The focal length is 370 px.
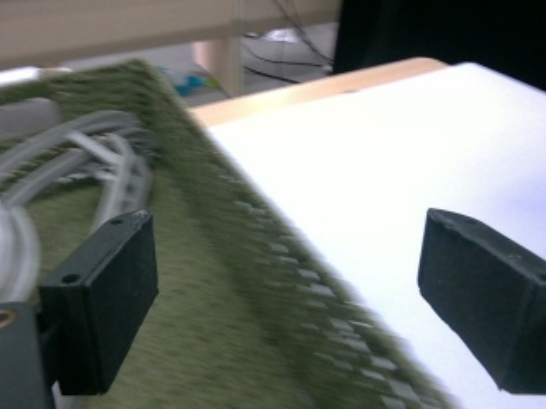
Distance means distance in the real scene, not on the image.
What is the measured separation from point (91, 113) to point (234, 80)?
1641mm

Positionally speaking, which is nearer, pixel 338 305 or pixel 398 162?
pixel 338 305

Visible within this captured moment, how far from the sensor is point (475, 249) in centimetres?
8.1

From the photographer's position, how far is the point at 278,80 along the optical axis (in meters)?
2.092

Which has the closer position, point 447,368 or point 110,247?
point 110,247

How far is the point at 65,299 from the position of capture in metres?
0.063

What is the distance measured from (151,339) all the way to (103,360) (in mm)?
214

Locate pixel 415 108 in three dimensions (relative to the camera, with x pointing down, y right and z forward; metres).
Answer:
(-0.143, 0.210, 0.554)

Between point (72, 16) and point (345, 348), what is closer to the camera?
point (345, 348)

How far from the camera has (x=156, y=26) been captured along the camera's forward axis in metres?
1.535

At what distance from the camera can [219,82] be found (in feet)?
6.750

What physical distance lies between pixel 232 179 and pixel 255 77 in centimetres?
202.2

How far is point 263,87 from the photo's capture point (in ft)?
6.628

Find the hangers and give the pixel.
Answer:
(0,230)

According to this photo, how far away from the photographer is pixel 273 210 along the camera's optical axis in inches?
8.07

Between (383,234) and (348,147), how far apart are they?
14.8 centimetres

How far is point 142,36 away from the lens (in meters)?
1.539

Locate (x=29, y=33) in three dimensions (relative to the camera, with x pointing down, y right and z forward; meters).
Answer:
(-0.644, -0.912, 1.342)
